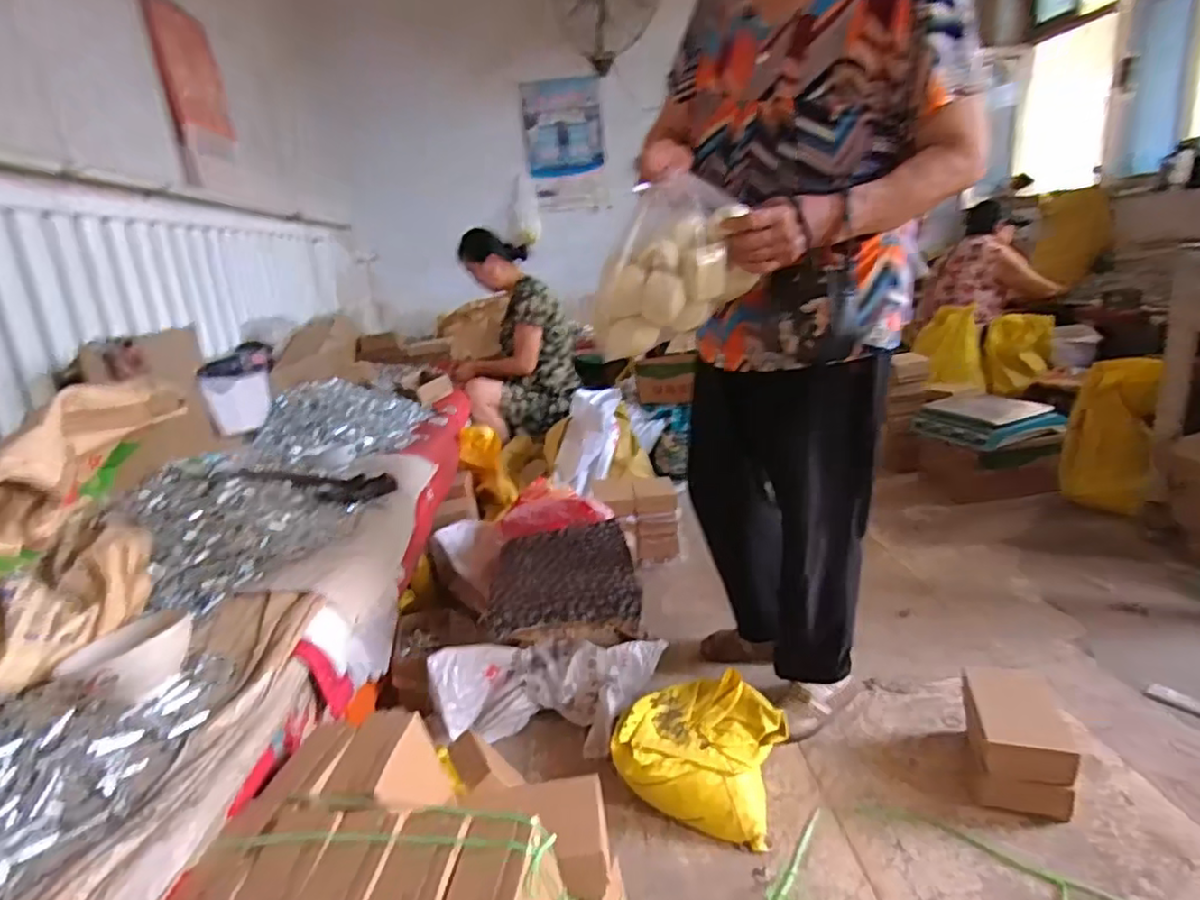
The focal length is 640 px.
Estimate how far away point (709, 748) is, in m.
1.059
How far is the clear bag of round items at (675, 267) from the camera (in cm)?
88.1
